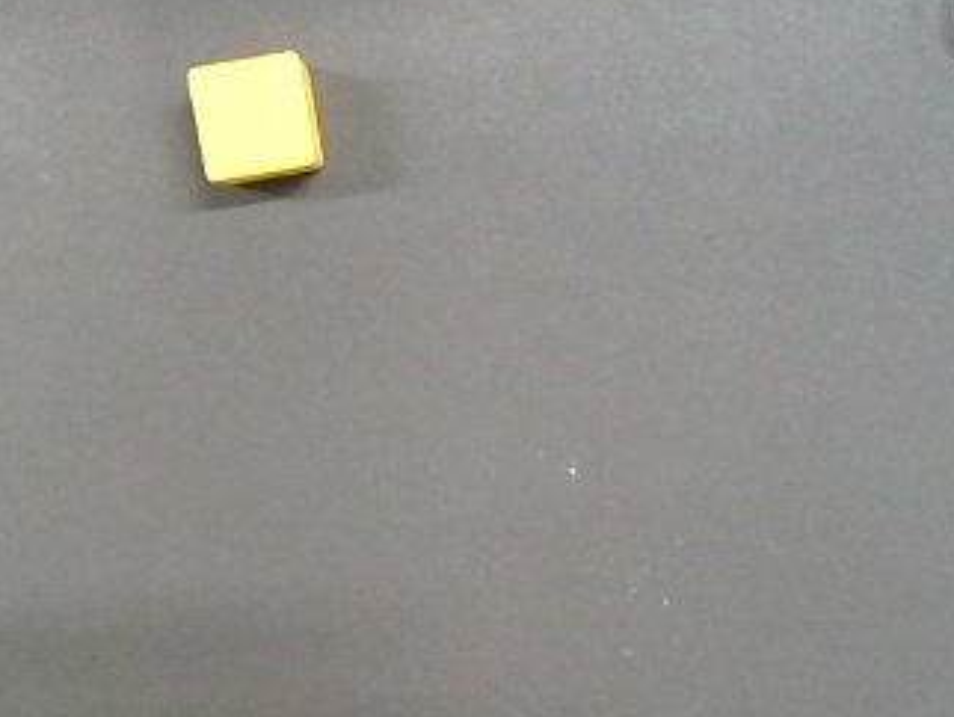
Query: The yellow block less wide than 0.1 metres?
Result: Yep.
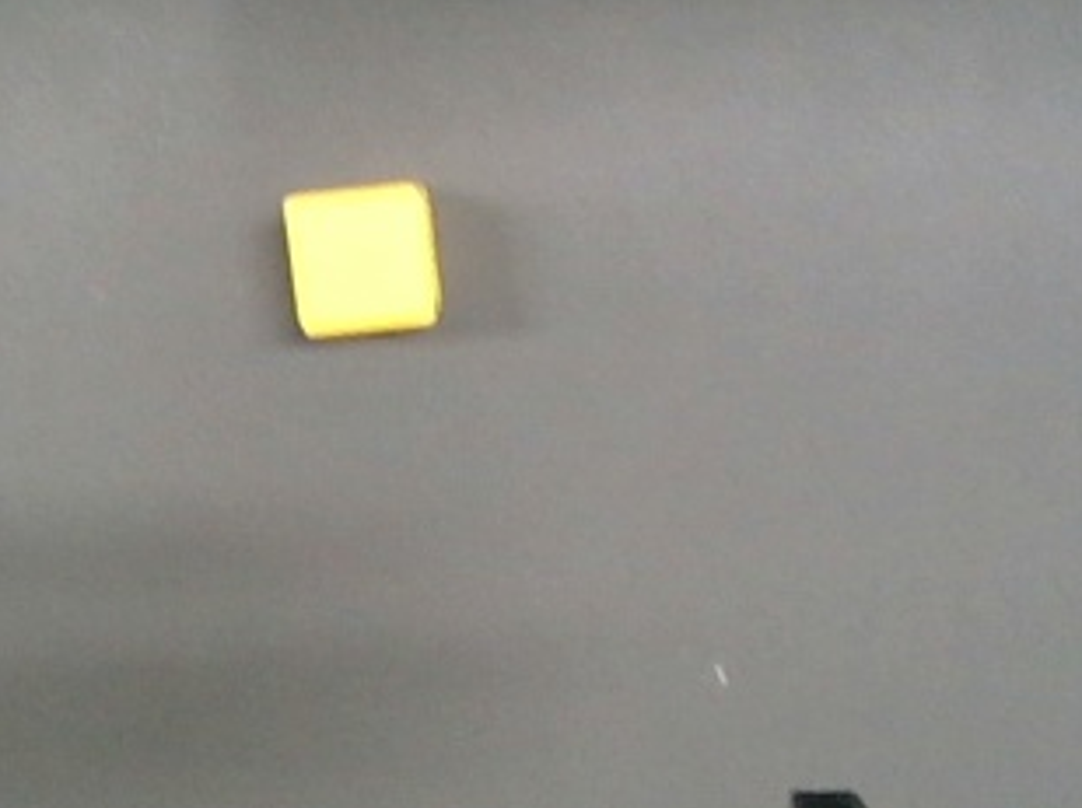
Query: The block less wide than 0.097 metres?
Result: Yep.
